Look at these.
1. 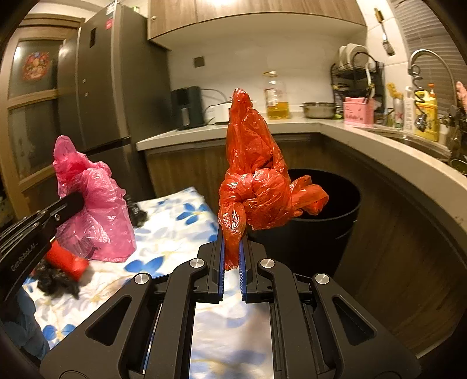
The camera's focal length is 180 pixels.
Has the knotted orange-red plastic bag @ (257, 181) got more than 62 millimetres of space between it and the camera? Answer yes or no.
Yes
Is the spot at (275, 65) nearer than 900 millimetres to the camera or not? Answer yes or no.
No
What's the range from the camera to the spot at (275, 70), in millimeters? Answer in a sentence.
Looking through the camera, the spot at (275, 70) is about 1112 millimetres away.
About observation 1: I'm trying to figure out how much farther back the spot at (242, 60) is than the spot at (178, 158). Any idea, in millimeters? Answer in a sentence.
Relative to the camera, the spot at (242, 60) is deeper than the spot at (178, 158) by 191 millimetres.
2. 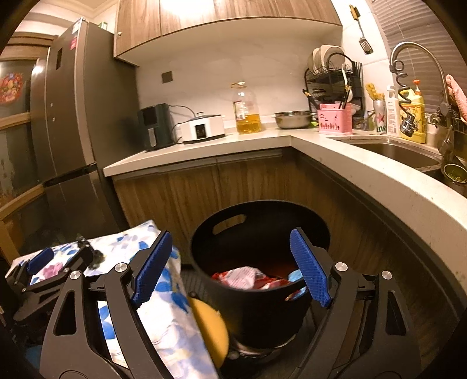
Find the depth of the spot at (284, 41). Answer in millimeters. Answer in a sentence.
The camera sees the spot at (284, 41) at a depth of 985 millimetres.
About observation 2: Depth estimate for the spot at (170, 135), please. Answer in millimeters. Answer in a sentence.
The camera's distance to the spot at (170, 135) comes out to 1111 millimetres.
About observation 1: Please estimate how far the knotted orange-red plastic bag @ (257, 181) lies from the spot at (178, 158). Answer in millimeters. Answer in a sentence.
In the real scene, the knotted orange-red plastic bag @ (257, 181) and the spot at (178, 158) are separated by 862 millimetres, point to point.
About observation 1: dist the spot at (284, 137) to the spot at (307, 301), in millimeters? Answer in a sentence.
The distance separating the spot at (284, 137) and the spot at (307, 301) is roughly 817 millimetres.
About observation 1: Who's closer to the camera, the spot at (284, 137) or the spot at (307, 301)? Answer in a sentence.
Between the spot at (284, 137) and the spot at (307, 301), the lens is nearest to the spot at (307, 301).
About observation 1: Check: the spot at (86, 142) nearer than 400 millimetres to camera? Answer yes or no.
No
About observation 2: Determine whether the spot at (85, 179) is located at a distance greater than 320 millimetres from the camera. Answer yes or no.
Yes
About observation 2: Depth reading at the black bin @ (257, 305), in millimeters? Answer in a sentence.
The black bin @ (257, 305) has a depth from the camera of 179 millimetres.
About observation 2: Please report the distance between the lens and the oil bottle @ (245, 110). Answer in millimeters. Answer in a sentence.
The distance between the lens and the oil bottle @ (245, 110) is 1004 millimetres.
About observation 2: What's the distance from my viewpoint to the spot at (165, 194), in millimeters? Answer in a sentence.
The distance between the lens and the spot at (165, 194) is 852 millimetres.
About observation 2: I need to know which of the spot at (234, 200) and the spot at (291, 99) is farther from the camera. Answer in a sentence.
Of the spot at (234, 200) and the spot at (291, 99), the more distant from the viewpoint is the spot at (291, 99).
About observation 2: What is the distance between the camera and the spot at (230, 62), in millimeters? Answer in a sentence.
Looking through the camera, the spot at (230, 62) is about 1084 millimetres away.
